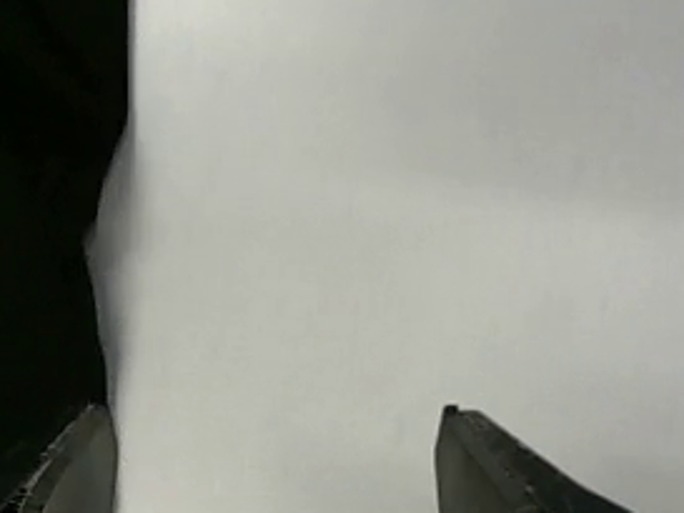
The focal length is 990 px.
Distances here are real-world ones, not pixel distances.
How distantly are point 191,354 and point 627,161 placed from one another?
0.437 ft

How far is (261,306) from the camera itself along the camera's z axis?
28.2cm

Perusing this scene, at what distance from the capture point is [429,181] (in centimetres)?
27.9

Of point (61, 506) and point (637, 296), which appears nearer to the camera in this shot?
point (61, 506)

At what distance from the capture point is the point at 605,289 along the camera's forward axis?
0.280 metres

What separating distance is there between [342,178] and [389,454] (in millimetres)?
80

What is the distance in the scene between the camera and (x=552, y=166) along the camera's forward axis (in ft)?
0.911

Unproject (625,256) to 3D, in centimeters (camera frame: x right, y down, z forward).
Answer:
(7.8, 0.0, 27.9)

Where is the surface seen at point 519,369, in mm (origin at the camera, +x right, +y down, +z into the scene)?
(50, 32, 282)

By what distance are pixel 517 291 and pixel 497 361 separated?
21 millimetres

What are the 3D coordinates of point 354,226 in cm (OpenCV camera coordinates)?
(0.3, -0.8, 28.0)

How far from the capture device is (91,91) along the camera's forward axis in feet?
0.899

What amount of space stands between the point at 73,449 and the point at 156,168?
0.549 ft

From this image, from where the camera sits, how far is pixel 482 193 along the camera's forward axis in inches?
10.97

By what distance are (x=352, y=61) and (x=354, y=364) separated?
8.5 cm

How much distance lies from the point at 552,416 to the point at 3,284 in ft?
0.522

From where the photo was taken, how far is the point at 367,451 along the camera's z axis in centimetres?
28.5

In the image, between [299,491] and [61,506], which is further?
[299,491]

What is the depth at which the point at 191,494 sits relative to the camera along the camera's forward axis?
0.287 m

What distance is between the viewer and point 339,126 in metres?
0.278
